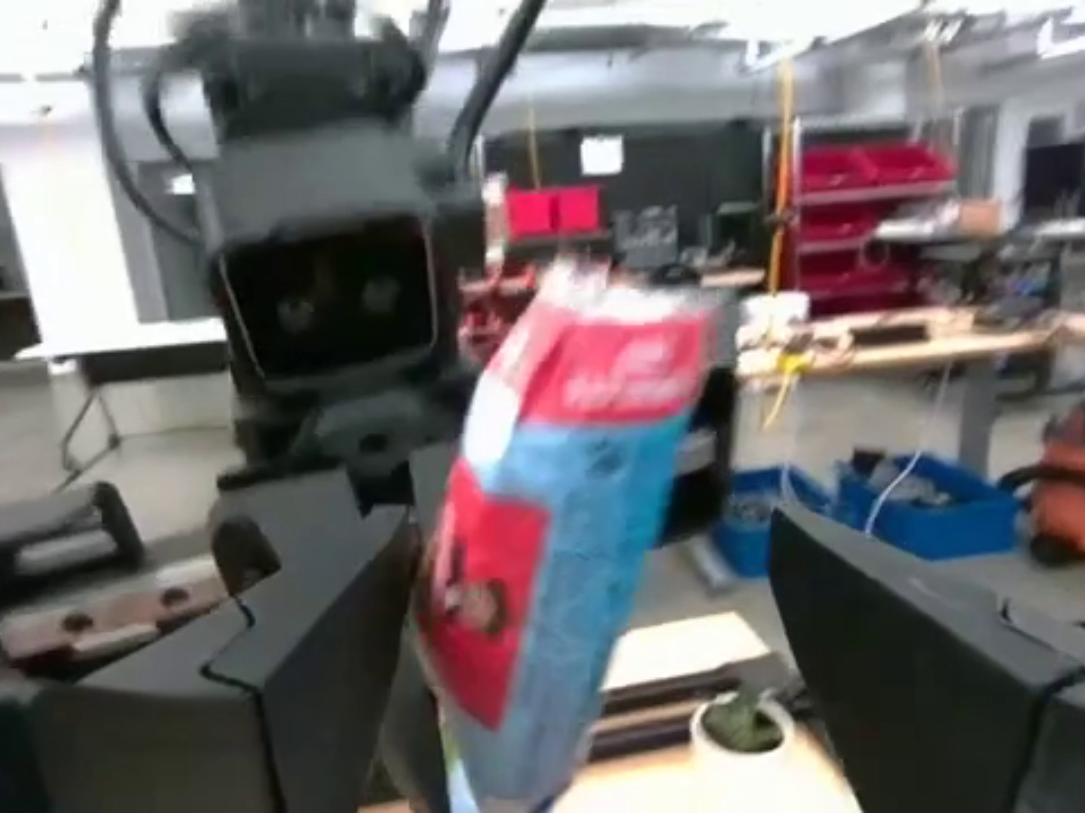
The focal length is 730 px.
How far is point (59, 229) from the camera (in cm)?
451.0
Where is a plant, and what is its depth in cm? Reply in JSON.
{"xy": [747, 732], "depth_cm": 57.0}
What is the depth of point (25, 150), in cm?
440.9
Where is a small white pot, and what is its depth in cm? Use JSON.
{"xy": [735, 775], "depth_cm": 55.1}
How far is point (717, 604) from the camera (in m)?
2.39
